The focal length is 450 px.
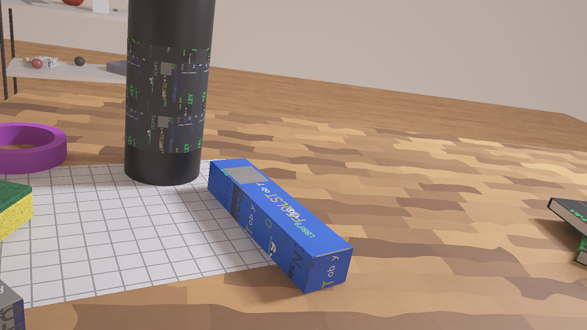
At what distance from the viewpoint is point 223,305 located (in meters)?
0.343

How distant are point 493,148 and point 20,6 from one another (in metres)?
1.570

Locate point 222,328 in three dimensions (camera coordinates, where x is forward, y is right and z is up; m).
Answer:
(0.321, -0.051, -0.117)

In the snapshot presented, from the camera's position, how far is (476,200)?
0.622 meters

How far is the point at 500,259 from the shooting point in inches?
18.89

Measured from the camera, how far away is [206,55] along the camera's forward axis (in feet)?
1.581

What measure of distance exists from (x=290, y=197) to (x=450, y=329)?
0.186m

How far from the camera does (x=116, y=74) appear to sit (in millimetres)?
1825

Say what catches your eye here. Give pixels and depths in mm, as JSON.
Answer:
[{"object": "box", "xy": [280, 225], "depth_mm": 395}]

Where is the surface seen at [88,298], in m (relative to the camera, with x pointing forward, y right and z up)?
(0.327, -0.149, -0.097)

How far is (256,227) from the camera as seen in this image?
1.404 feet

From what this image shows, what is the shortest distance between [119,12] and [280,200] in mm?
1670

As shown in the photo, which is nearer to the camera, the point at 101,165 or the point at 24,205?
the point at 24,205

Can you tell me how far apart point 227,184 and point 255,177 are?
0.105ft

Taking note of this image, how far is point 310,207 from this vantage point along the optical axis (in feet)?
1.707

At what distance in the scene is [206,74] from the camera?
0.493m

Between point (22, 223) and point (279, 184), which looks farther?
point (279, 184)

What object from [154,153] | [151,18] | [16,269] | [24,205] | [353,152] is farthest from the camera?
[353,152]
